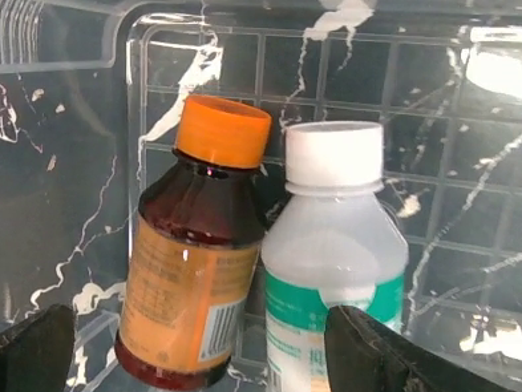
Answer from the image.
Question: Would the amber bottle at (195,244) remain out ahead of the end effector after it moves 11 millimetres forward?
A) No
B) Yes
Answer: B

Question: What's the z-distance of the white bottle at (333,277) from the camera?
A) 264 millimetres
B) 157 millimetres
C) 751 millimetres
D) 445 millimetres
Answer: B

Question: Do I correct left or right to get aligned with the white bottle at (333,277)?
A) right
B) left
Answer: A

